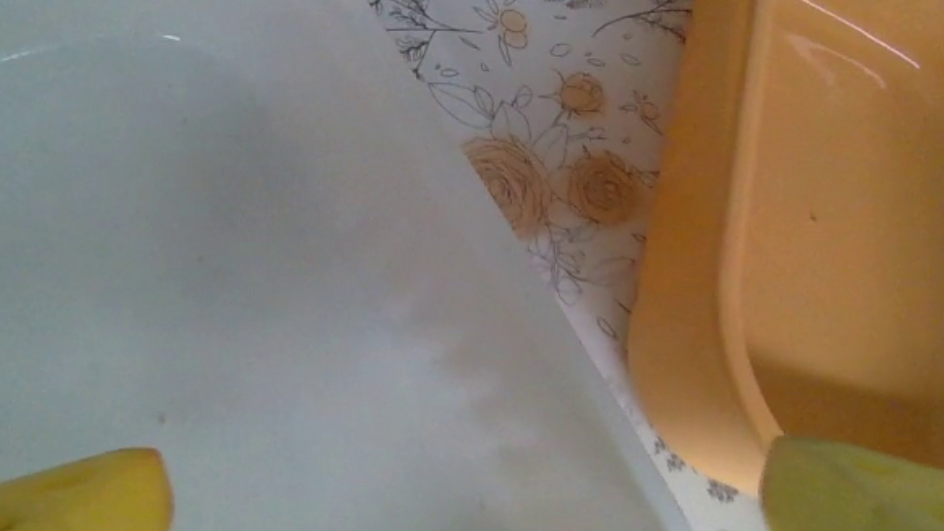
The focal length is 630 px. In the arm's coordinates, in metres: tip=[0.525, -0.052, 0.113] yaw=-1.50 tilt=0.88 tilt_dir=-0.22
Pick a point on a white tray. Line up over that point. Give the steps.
White tray: pixel (172, 259)
Going straight down, the gripper lands at: (359, 483)
Error right in the image: about -0.056 m
Error up in the image: about 0.059 m
Image right, in the arm's axes = (cos(yaw), sin(yaw)) = (cos(-1.50), sin(-1.50)) = (0.071, -0.997)
Image up, in the arm's axes = (-sin(yaw), cos(yaw)) = (0.997, 0.071)
Move = error right * image right + error up * image up = -0.056 * (0.071, -0.997) + 0.059 * (0.997, 0.071) = (0.055, 0.060) m
New position = tip + move = (0.525, -0.052) + (0.055, 0.060) = (0.580, 0.008) m
Distance to move = sqrt(0.055^2 + 0.060^2) = 0.081 m
Already lined up (within 0.02 m)? 0.081 >= 0.02, so no
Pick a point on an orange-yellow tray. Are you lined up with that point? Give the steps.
Orange-yellow tray: pixel (803, 211)
Going straight down, the gripper lands at: (359, 483)
Error right in the image: about 0.171 m
Error up in the image: about 0.099 m
Image right, in the arm's axes = (cos(yaw), sin(yaw)) = (cos(-1.50), sin(-1.50)) = (0.071, -0.997)
Image up, in the arm's axes = (-sin(yaw), cos(yaw)) = (0.997, 0.071)
Move = error right * image right + error up * image up = 0.171 * (0.071, -0.997) + 0.099 * (0.997, 0.071) = (0.111, -0.163) m
New position = tip + move = (0.525, -0.052) + (0.111, -0.163) = (0.636, -0.215) m
Distance to move = sqrt(0.111^2 + (-0.163)^2) = 0.197 m
Lined up (within 0.02 m)? 0.197 >= 0.02, so no
